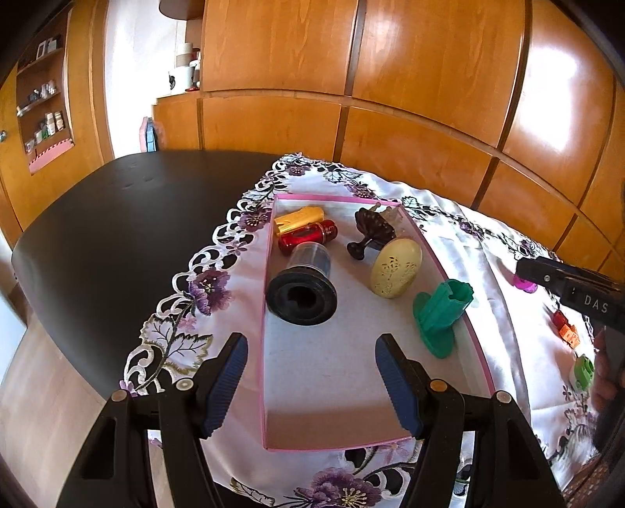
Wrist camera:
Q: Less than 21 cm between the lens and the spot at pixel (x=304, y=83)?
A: no
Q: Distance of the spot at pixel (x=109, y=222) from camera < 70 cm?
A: yes
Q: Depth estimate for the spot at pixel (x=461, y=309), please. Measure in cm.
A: Estimated at 17.4 cm.
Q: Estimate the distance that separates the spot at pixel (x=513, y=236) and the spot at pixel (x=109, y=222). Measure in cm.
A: About 81.7 cm apart.
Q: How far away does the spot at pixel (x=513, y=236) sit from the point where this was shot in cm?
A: About 40.5 cm from the camera.
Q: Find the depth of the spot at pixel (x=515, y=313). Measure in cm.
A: I'd estimate 24.6 cm.
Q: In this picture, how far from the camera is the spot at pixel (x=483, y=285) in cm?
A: Estimated at 27.5 cm.
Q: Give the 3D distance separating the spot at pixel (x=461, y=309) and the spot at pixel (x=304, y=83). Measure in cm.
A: ~51.8 cm
